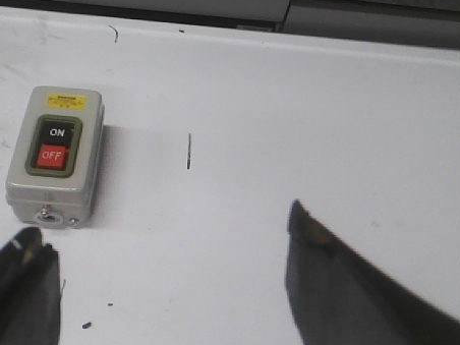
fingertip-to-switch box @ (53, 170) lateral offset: Left: 7.8 centimetres.
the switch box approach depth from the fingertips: 21.2 centimetres.
